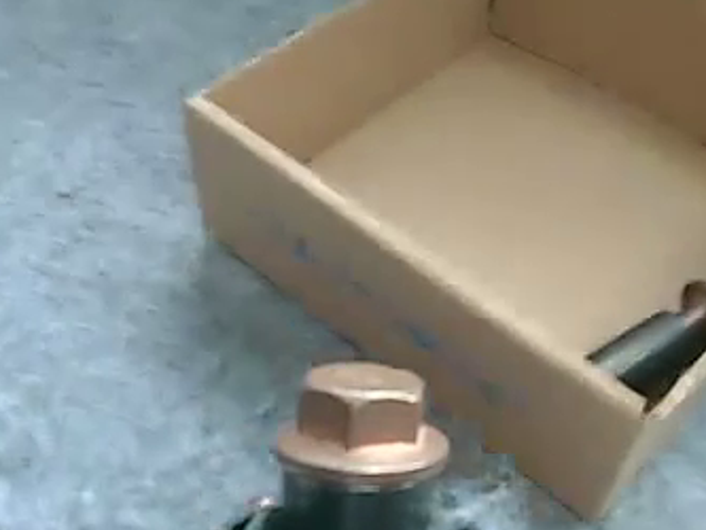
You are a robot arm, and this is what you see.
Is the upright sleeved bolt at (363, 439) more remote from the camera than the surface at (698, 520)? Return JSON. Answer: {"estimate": false}
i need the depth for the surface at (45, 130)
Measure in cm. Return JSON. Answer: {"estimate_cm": 35.6}
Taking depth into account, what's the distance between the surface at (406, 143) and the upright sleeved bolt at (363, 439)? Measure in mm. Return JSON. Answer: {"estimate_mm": 243}
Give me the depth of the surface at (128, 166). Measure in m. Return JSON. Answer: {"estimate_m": 0.342}
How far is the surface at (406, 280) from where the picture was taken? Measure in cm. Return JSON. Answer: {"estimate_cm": 24.3}
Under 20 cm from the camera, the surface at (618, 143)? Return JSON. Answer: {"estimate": false}
